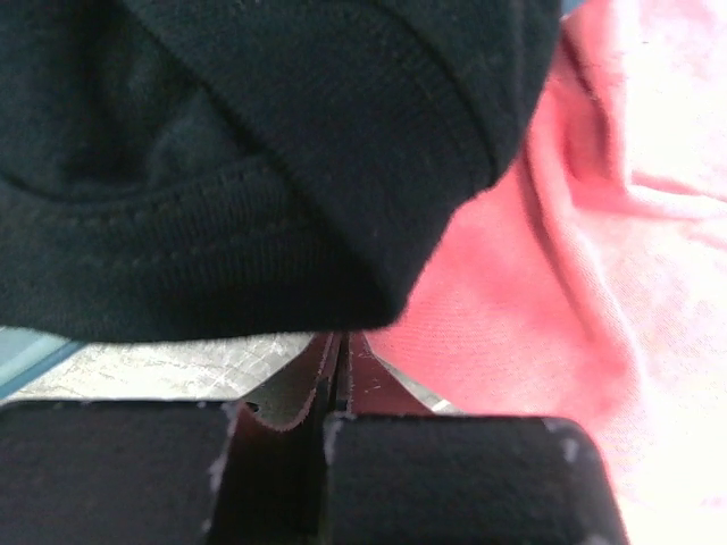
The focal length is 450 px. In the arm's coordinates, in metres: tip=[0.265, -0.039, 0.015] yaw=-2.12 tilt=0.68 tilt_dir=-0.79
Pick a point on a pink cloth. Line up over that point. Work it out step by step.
Pink cloth: at (569, 298)
Where the gripper would land: (344, 328)
Gap right in the image ~ 0.080 m
Gap up in the image ~ 0.009 m
Image right, in the arm's axes = (cos(yaw), sin(yaw)) = (cos(-2.12), sin(-2.12)) = (-0.522, -0.853)
Image up, in the arm's axes = (-sin(yaw), cos(yaw)) = (0.853, -0.522)
Move = gap right * image right + gap up * image up = 0.080 * (-0.522, -0.853) + 0.009 * (0.853, -0.522) = (-0.034, -0.073) m
New position = tip + move = (0.265, -0.039) + (-0.034, -0.073) = (0.231, -0.112) m
Length of the move = sqrt((-0.034)**2 + (-0.073)**2) = 0.081 m
Lined up already (within 0.02 m)? 0.081 >= 0.02, so no
